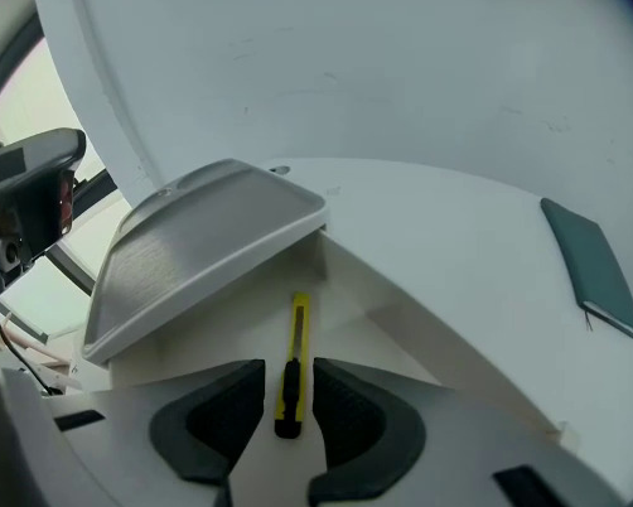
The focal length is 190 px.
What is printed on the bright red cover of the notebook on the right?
The notebook's cover is dark green, not red, and no printing is visible on it.

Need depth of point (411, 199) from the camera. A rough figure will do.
27 centimetres

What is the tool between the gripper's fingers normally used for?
Cutting things like cardboard or paper

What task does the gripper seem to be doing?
Picking up or placing an item in a container

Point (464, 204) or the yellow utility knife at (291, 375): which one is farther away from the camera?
point (464, 204)

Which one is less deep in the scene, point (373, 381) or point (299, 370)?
point (373, 381)

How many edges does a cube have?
12 edges

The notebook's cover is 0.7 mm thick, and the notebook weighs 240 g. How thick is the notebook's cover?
0.7 mm

